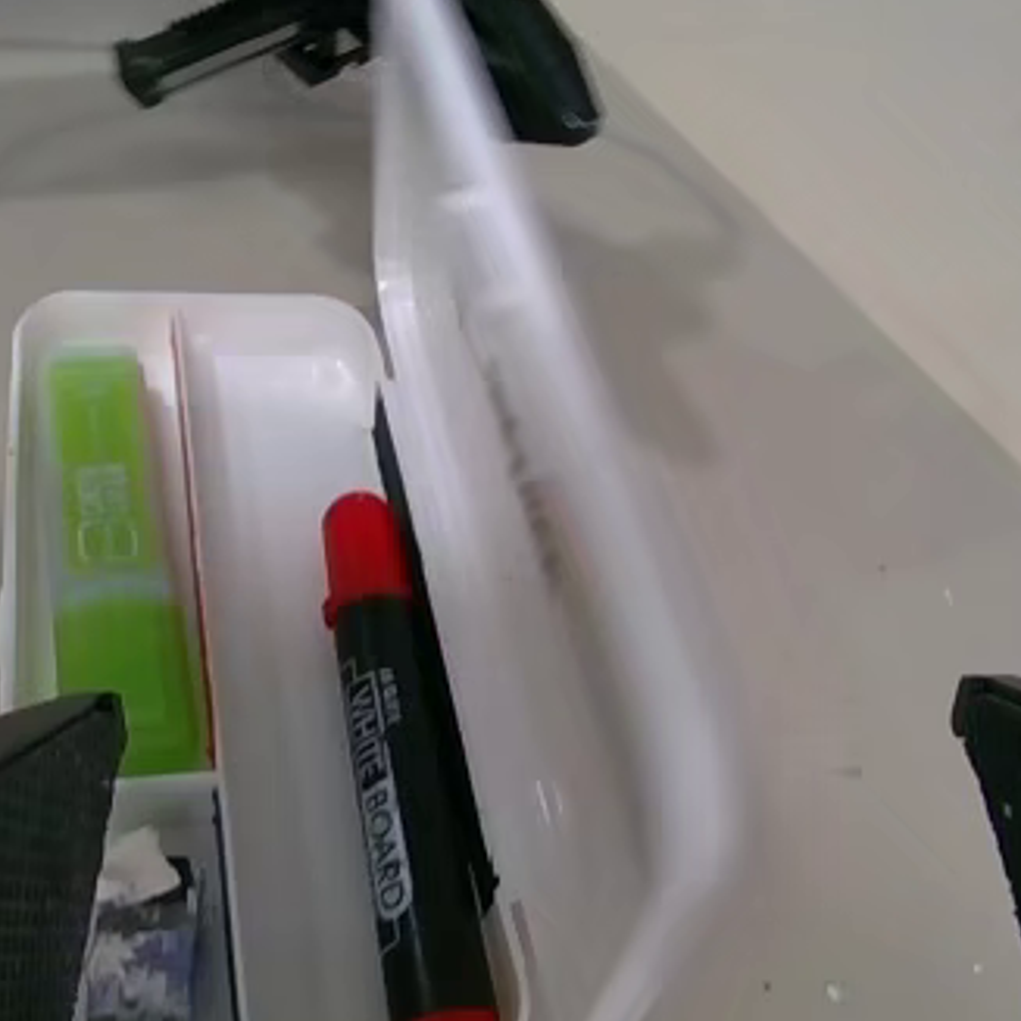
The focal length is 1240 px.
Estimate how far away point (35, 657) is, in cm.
25.2
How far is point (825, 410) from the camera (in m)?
0.356
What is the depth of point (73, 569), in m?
0.252
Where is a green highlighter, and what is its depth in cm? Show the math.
Position in the image: (120, 616)
Edge pixels: (55, 571), (167, 557)
Apparent size = sqrt((167 - 55)**2 + (571 - 557)**2) = 113 px
Physical size ~ 2.3 cm
Depth = focal length * physical size / apparent size = 1240 * 2.3 / 113 = 25.2 cm
